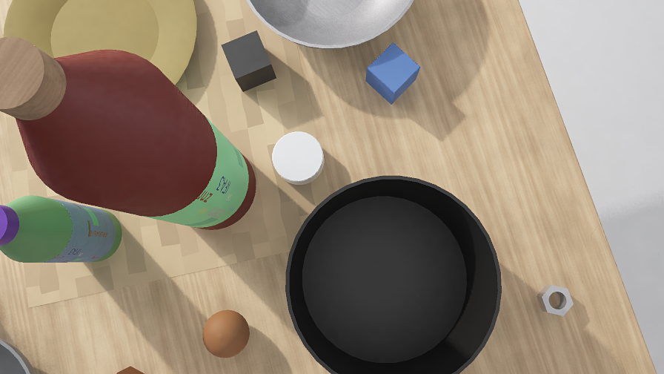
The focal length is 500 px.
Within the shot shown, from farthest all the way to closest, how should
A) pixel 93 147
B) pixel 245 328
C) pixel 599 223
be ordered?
1. pixel 599 223
2. pixel 245 328
3. pixel 93 147

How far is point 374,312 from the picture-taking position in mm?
480

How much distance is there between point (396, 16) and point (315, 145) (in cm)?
14.7

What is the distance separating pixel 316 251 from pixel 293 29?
0.225 metres

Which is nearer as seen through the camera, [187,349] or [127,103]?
[127,103]

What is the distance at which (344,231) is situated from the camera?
49.2 centimetres

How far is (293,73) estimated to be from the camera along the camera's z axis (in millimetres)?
521

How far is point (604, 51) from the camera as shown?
1.311 metres

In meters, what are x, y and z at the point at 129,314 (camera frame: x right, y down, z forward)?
(-0.198, 0.124, 0.491)

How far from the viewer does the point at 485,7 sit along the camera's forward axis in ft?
1.727

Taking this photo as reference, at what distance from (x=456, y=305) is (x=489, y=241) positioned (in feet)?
0.354

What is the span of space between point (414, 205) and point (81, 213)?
0.304 m

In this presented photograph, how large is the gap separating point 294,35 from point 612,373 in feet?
1.455

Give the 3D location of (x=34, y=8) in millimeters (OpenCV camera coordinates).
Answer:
(-313, -188, 528)

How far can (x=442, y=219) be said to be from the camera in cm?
48.4

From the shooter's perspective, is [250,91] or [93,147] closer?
[93,147]

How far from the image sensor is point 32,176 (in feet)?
1.684

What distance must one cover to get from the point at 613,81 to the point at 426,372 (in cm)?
117.7

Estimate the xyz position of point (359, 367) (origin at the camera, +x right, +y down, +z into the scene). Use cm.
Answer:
(2.4, 15.8, 43.8)

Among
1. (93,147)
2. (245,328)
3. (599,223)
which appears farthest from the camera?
(599,223)

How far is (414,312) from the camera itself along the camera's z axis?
0.479 metres

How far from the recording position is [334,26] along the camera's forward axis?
0.522 meters
